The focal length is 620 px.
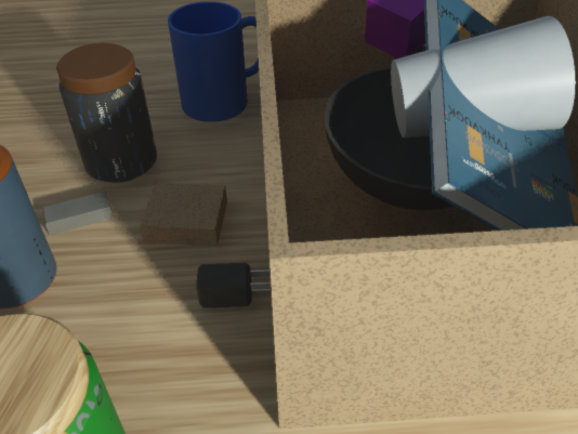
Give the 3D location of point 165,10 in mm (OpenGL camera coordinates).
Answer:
(-173, 289, -863)

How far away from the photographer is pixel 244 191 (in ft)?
1.924

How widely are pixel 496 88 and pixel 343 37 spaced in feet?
0.855

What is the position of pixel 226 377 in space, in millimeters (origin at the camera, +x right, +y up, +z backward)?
(-45, -115, -442)

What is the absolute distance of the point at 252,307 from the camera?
1.595 feet

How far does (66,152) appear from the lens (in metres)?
0.634

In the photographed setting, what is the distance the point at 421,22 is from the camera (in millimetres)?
536

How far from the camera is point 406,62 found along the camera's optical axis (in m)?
0.436

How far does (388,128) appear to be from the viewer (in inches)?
21.81

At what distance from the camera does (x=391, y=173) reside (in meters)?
0.525

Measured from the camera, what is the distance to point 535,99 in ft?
1.372

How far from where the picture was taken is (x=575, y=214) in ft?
1.441

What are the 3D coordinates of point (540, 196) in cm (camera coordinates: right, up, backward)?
(17.3, 1.4, -42.1)
